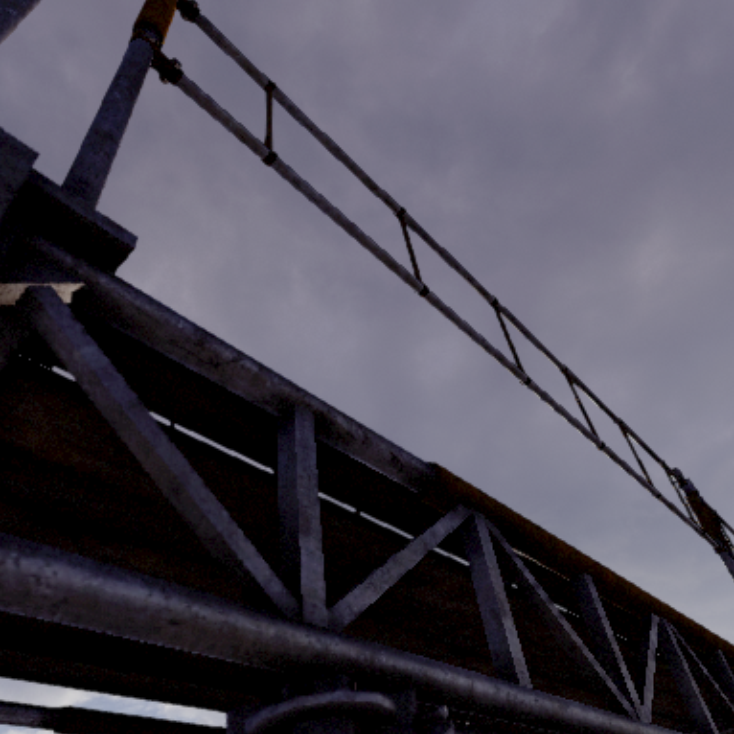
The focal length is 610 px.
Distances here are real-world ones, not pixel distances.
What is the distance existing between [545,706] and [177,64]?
5.08 ft

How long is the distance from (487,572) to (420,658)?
1.16 feet

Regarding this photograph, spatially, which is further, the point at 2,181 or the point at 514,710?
the point at 514,710

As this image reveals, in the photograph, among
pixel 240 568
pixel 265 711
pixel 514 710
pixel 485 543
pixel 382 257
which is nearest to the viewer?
pixel 265 711

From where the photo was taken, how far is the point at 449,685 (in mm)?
854

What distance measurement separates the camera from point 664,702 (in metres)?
2.80

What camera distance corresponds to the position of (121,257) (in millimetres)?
884

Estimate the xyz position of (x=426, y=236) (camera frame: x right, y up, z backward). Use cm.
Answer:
(24, 49, -243)

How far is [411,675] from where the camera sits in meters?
0.81

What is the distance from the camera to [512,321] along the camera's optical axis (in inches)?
108

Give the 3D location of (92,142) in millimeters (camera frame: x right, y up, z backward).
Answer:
(-432, 351, -1048)

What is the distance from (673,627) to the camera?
184cm

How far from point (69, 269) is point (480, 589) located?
881 millimetres

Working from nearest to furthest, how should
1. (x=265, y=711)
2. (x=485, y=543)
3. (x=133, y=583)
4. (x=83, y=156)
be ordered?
(x=133, y=583), (x=265, y=711), (x=83, y=156), (x=485, y=543)

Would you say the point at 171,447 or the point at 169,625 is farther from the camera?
the point at 171,447

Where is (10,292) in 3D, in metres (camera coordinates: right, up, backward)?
(-0.41, 0.08, -0.75)

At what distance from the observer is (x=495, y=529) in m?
1.30

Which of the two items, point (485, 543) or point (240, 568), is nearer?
point (240, 568)

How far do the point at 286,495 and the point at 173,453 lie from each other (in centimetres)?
20

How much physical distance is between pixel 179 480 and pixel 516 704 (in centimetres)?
66

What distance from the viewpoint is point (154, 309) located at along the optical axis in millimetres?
887

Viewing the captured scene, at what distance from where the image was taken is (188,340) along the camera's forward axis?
911mm

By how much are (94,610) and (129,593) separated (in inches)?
1.3
